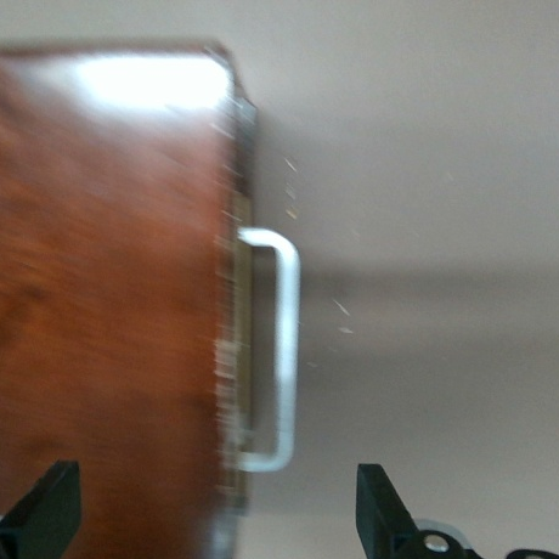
- I need to know whether the handle seen at column 266, row 240 is less than 29cm from the hand's fingertips. Answer yes or no.
- yes
